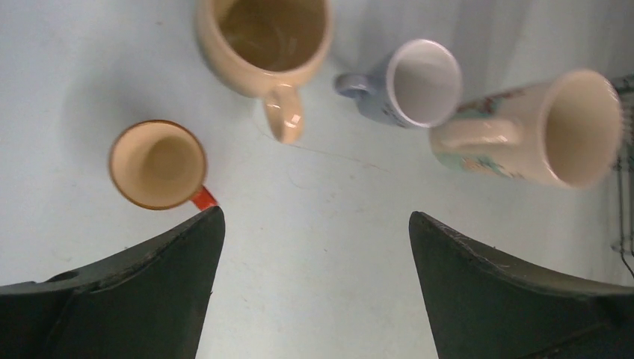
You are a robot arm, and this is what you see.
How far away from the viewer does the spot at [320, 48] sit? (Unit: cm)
around 22.6 centimeters
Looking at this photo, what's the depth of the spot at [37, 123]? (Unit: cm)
around 24.8 centimeters
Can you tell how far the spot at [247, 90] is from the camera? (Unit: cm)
around 23.7 centimeters
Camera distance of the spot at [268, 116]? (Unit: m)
around 0.257 meters
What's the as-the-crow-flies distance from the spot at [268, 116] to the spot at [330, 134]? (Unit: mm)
around 86 millimeters
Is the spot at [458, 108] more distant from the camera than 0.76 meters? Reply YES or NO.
NO
